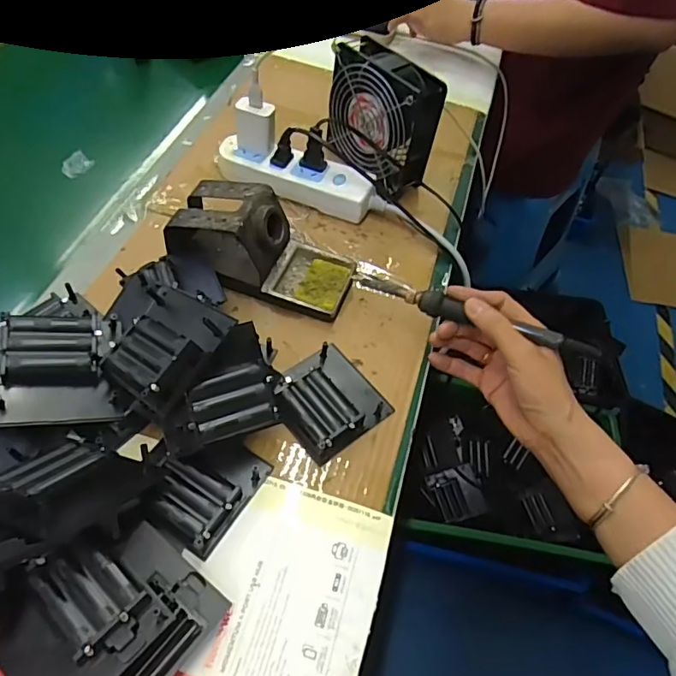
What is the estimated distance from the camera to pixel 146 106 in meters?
0.73

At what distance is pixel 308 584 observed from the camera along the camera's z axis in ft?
1.13

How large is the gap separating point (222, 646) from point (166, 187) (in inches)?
17.00

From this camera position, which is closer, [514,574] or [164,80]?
[164,80]

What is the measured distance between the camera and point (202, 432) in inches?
13.65

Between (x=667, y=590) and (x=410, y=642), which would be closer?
(x=667, y=590)

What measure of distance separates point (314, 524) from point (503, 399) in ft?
0.64

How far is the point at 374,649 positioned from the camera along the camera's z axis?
99.0cm

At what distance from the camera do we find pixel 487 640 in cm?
96.0

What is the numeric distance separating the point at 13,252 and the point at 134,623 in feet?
1.80

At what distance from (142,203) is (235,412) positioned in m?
0.29

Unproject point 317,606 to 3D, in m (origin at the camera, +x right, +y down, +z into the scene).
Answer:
(-0.013, 0.172, 0.337)

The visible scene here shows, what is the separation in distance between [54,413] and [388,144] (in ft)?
1.28

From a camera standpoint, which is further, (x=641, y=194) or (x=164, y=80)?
(x=641, y=194)

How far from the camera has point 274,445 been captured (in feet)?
1.31

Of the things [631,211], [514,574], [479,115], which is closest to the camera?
[479,115]

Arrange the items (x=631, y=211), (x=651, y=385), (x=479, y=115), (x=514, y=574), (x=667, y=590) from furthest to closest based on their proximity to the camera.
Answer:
(x=631, y=211), (x=651, y=385), (x=514, y=574), (x=479, y=115), (x=667, y=590)

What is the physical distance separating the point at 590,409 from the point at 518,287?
307mm

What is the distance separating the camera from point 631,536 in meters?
0.36

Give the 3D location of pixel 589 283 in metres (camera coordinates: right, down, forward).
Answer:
(0.723, -0.156, 1.512)

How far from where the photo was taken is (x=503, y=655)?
3.105ft

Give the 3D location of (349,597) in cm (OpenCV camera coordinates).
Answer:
(0.7, 16.8, 34.1)

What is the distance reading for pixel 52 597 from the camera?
0.961 ft
